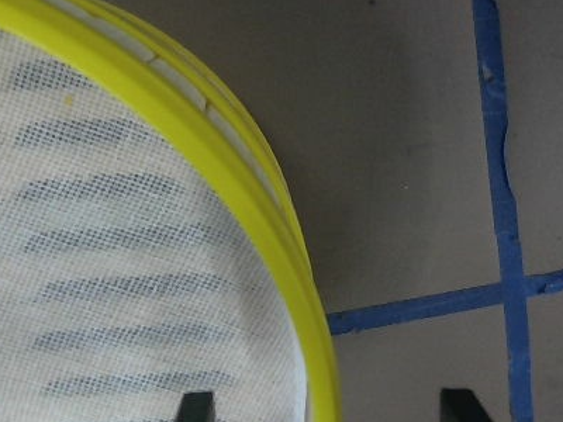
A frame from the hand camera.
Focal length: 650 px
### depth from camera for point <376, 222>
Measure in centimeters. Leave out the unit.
26.5

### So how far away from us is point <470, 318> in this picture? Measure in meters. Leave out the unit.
0.279

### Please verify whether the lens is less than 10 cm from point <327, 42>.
no

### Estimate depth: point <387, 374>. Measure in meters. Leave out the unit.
0.283

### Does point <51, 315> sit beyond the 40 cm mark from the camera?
no

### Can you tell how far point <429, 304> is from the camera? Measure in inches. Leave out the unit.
10.9

